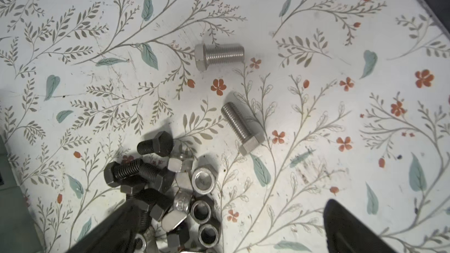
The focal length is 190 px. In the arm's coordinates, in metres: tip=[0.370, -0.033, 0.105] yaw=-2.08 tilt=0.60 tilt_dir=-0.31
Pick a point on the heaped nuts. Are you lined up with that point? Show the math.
Heaped nuts: pixel (203, 180)
Where the gripper would land if lowered vertically: (243, 168)
Gap right in the image ≈ -0.039 m
Gap up in the image ≈ -0.009 m
Image right, in the arm's axes = (cos(yaw), sin(yaw)) = (cos(-2.08), sin(-2.08)) = (-0.487, -0.873)
Image up, in the arm's axes = (-sin(yaw), cos(yaw)) = (0.873, -0.487)
Move = gap right * image right + gap up * image up = -0.039 * (-0.487, -0.873) + (-0.009) * (0.873, -0.487) = (0.011, 0.038) m
New position = tip + move = (0.370, -0.033) + (0.011, 0.038) = (0.381, 0.005) m
Distance to move = sqrt(0.011^2 + 0.038^2) = 0.040 m
Lined up (within 0.02 m)? 0.040 >= 0.02, so no
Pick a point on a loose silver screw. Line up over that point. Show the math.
Loose silver screw: pixel (241, 128)
Where the gripper would land if lowered vertically: (243, 168)
Gap right in the image ≈ 0.001 m
Gap up in the image ≈ 0.038 m
Image right, in the arm's axes = (cos(yaw), sin(yaw)) = (cos(-2.08), sin(-2.08)) = (-0.487, -0.873)
Image up, in the arm's axes = (-sin(yaw), cos(yaw)) = (0.873, -0.487)
Move = gap right * image right + gap up * image up = 0.001 * (-0.487, -0.873) + 0.038 * (0.873, -0.487) = (0.033, -0.019) m
New position = tip + move = (0.370, -0.033) + (0.033, -0.019) = (0.403, -0.052) m
Distance to move = sqrt(0.033^2 + (-0.019)^2) = 0.038 m
Lined up before moving (within 0.02 m)? 0.038 >= 0.02, so no
